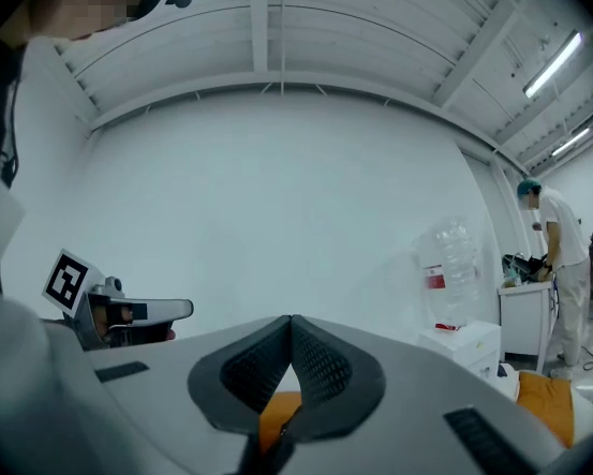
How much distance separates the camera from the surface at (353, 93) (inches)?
Maybe 50.8 inches.
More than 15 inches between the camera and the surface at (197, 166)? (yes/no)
Yes.
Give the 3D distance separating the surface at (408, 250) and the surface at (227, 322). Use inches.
It comes to 40.7 inches.
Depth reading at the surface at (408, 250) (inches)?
Roughly 33.2 inches from the viewpoint.
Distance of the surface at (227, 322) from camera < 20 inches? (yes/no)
No.
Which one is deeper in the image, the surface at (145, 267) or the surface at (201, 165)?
The surface at (201, 165) sits farther back.
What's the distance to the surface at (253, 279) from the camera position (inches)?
Around 28.6 inches.
